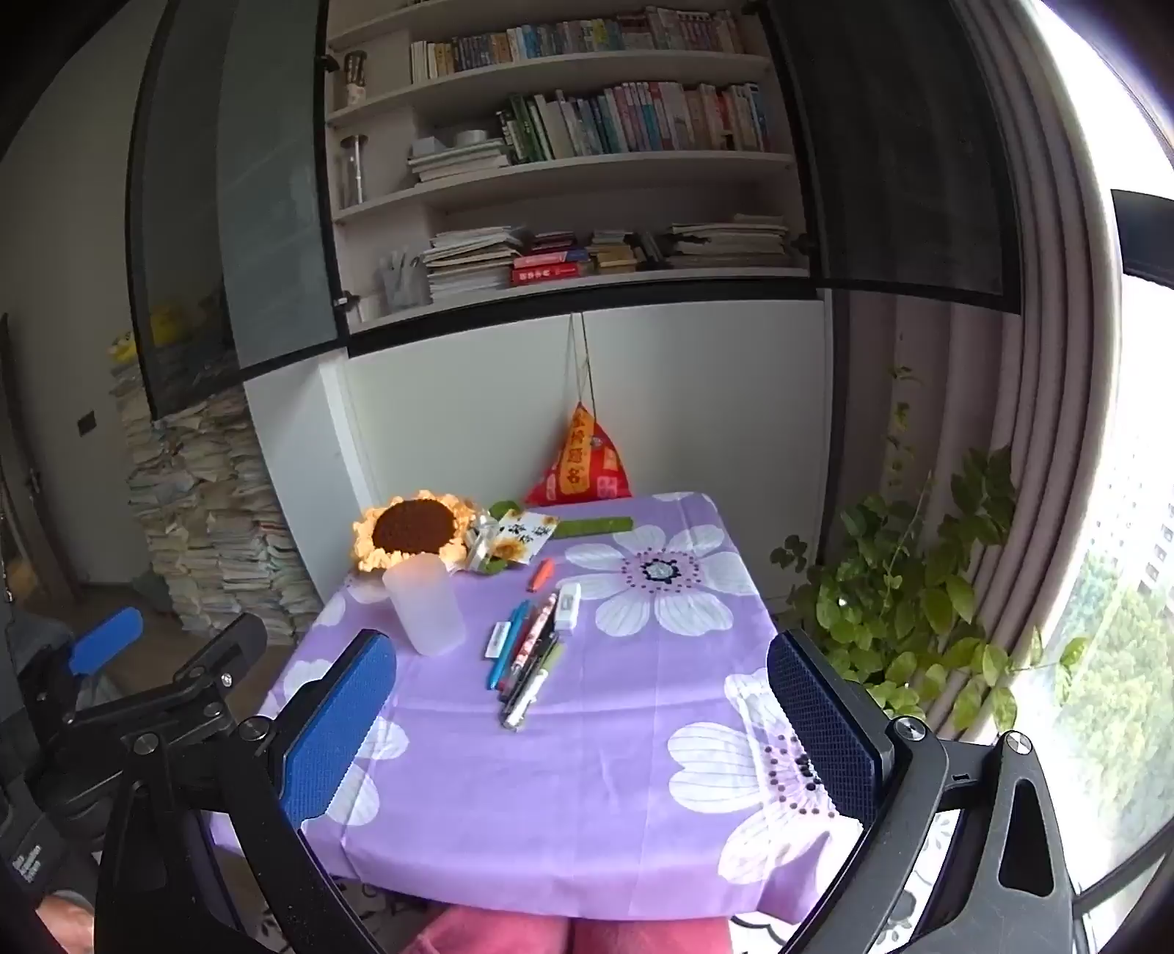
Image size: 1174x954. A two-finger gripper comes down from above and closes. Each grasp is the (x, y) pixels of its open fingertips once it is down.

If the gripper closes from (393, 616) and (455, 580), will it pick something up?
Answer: Yes

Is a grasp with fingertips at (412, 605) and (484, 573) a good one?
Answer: No

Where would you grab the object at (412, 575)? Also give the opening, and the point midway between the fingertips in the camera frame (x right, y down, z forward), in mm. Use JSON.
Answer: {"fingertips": [[386, 609], [457, 579]], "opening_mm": 90, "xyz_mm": [-180, 104, 476]}

